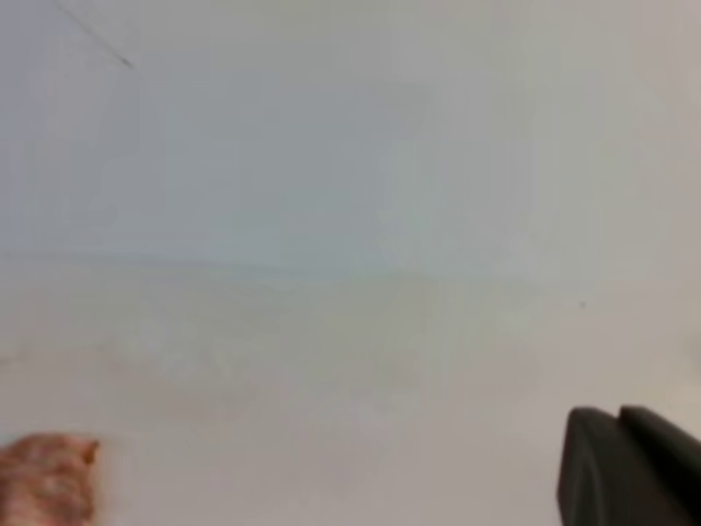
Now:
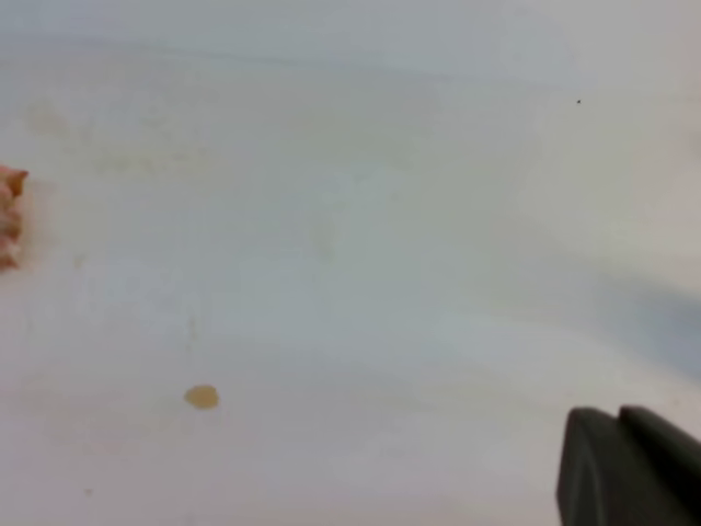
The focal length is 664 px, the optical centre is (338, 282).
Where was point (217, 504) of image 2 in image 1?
out of view
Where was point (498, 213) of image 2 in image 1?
[514, 452]
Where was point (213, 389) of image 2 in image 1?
out of view
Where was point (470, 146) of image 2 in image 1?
[489, 367]
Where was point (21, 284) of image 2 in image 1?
out of view
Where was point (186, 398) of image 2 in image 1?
out of view
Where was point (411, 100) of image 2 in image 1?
[436, 312]
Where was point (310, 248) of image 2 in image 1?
[345, 506]
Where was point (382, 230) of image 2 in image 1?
[409, 480]
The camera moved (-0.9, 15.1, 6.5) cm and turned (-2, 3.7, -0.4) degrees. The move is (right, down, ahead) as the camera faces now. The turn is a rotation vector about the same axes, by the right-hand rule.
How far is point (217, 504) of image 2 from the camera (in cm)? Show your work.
Same point in image 1: out of view, so can't triangulate
Depth by eye: about 25.7 cm
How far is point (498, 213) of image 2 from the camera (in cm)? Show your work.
Same point in image 1: (514, 452)
Lens distortion: small
Corrected for the turn = (514, 452) rotated by (2, -3.7, 0.4) degrees = (466, 426)
Disparity in y = 426 - 213 = 213 px
Pixels from centre = 426 - 282 = 144 px
Depth = (focal length * move down - pixels from centre * move ahead) / disparity = (664 * 15.1 - 144 * 6.5) / 213 = (10026.4 - 936) / 213 = 9090.4 / 213 = 42.7 cm
